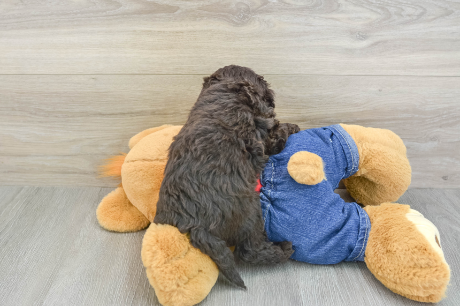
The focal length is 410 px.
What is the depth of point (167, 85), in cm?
70.9
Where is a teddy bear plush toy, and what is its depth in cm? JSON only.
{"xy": [294, 211], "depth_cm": 55.9}
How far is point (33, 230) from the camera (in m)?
0.688
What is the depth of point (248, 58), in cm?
68.6
